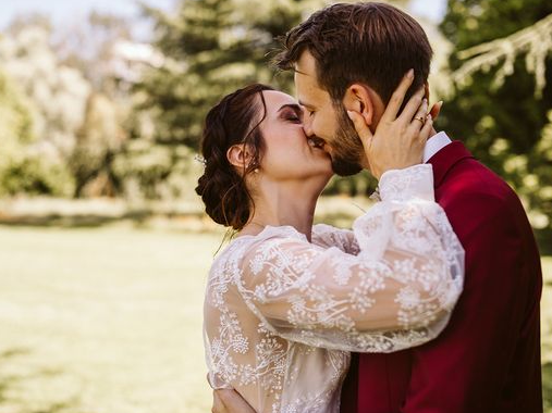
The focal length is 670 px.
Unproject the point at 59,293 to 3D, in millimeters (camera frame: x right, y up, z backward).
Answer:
(-3969, -1605, -12340)

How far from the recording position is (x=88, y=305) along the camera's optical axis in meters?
11.4

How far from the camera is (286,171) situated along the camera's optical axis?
223 cm

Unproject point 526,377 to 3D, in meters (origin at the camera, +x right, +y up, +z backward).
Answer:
(0.61, -0.42, -1.65)

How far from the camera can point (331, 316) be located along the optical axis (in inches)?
62.9

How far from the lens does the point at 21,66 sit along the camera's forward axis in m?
49.9

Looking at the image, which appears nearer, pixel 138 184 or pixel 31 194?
pixel 138 184

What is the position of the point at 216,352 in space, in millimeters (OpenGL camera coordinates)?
(-183, -448, -2067)

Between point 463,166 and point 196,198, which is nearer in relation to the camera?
point 463,166

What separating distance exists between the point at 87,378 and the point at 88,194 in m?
31.1

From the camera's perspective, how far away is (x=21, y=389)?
6988 millimetres

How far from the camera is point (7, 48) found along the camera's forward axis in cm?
3769

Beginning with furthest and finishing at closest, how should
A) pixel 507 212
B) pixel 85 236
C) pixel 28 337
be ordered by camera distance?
pixel 85 236
pixel 28 337
pixel 507 212

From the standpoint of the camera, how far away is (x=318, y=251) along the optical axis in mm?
1749

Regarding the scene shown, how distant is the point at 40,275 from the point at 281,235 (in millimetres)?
13412

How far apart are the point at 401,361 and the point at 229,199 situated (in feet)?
3.06

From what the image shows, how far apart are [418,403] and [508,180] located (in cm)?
1744

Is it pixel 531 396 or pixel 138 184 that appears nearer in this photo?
pixel 531 396

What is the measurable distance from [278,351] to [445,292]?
69 cm

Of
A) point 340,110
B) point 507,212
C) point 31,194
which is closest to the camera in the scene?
point 507,212

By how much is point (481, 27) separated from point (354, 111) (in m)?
19.6

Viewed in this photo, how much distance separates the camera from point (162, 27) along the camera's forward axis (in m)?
25.6

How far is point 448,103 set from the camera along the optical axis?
24.4 metres
